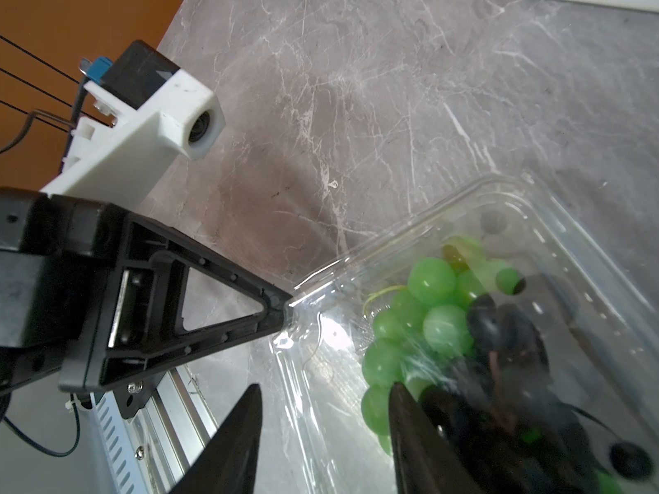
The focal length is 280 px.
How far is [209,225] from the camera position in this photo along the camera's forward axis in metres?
0.273

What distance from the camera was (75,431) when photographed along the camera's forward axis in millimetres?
303

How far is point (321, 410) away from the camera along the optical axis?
0.609 feet

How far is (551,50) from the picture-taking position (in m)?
0.166

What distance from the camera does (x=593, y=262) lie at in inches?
5.50

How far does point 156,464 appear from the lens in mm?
240

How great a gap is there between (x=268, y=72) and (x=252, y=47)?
5.0cm

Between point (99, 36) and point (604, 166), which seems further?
point (99, 36)

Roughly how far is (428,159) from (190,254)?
0.508 ft

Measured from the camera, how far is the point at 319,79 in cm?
24.5

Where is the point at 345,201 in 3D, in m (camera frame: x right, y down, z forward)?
(0.012, -0.032, 0.209)

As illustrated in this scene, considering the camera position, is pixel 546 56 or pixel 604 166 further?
pixel 546 56

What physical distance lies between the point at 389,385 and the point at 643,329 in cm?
11.6

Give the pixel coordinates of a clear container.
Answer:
(490,182)

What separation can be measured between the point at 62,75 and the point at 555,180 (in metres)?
0.611

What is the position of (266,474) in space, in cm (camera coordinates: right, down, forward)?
(-4.4, 14.7, 19.4)

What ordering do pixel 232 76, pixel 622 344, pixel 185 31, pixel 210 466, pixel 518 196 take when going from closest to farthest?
pixel 210 466 → pixel 622 344 → pixel 518 196 → pixel 232 76 → pixel 185 31

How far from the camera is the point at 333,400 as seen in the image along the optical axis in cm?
18.4
